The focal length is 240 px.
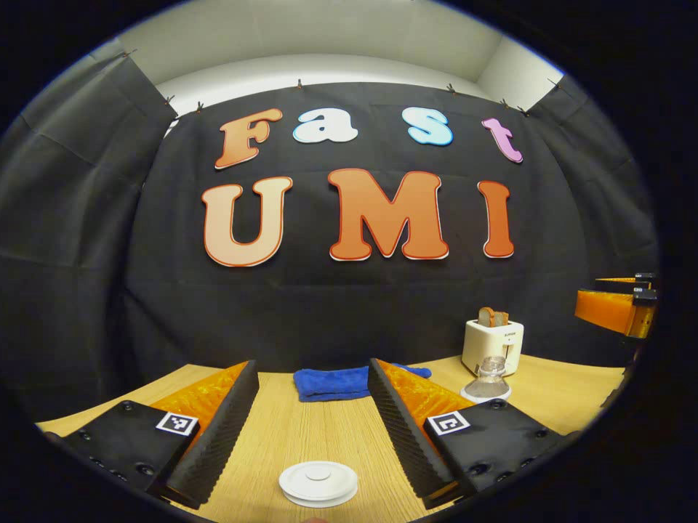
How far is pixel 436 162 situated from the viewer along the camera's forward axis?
73.8 cm

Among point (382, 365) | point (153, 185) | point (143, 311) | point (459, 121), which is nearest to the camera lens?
point (382, 365)

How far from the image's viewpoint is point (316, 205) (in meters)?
0.704

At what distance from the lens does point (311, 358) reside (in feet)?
2.214

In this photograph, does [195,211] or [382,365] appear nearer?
[382,365]

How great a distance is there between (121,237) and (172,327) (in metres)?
0.432

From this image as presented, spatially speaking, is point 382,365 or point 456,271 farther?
point 456,271

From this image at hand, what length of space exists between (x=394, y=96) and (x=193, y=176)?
95.7 cm

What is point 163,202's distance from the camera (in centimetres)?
67.7

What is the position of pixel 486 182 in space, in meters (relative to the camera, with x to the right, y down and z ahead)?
(0.526, -0.325, 0.712)

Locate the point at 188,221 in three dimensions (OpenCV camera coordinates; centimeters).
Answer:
(-57.2, -17.2, 68.5)

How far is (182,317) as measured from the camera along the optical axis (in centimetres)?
63.7

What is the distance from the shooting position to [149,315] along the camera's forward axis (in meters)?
0.604

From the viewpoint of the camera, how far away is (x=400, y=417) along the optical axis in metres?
0.081

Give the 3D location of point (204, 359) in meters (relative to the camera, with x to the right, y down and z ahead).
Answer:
(-0.497, 0.402, 0.641)

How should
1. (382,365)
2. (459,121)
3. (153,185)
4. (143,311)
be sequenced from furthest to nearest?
(459,121) → (153,185) → (143,311) → (382,365)

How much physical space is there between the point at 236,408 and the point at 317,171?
0.769 meters

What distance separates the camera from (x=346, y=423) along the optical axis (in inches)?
15.19

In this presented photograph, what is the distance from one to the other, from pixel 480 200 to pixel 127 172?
1.347 m

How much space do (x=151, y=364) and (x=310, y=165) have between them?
3.473 feet

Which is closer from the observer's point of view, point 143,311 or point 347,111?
point 143,311

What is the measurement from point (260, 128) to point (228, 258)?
624 millimetres

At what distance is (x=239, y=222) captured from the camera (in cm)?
69.7
